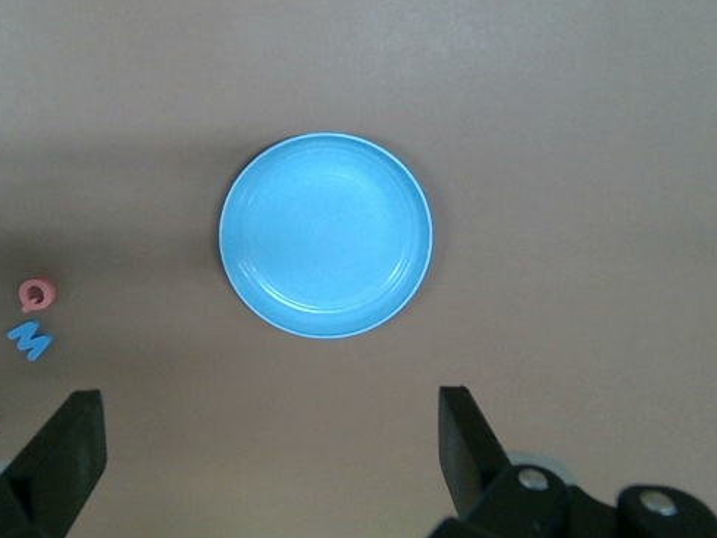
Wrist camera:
the blue plate located at (325, 230) camera depth (cm): 54.6
the blue plate located at (325, 230) width estimate (cm): 19.8
